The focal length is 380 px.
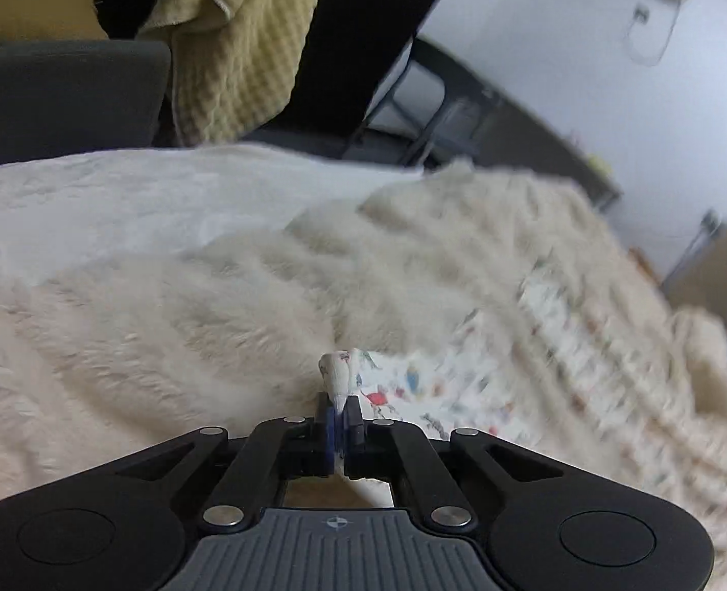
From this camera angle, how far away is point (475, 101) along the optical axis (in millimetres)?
1221

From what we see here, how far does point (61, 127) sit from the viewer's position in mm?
295

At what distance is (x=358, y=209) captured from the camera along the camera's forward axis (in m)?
0.409

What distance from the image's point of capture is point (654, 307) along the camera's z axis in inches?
35.04

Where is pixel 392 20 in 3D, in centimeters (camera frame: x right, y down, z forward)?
(15.6, -126.6, 144.0)

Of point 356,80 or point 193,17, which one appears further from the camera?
point 356,80

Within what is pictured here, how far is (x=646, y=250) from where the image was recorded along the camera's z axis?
1698 millimetres

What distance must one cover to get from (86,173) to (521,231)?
0.591 meters

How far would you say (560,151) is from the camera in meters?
1.750

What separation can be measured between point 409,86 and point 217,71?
151.4cm

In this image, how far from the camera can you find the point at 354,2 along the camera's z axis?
124.6cm

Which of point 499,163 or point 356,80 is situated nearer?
point 356,80

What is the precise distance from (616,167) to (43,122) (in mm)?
2344

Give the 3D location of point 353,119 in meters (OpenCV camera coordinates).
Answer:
(-0.040, -0.874, 1.770)

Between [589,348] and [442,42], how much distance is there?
207.8 centimetres

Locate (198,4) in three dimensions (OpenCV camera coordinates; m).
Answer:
(-0.311, -0.586, 0.549)

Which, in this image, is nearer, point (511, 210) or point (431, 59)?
point (511, 210)

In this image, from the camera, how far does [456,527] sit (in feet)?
0.202

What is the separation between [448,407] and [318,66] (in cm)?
157.6

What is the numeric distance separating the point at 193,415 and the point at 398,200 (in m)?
0.353

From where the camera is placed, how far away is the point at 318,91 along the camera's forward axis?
1.529 metres

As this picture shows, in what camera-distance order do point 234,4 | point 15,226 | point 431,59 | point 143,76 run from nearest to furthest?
point 15,226 < point 143,76 < point 234,4 < point 431,59

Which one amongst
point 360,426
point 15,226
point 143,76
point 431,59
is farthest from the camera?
point 431,59
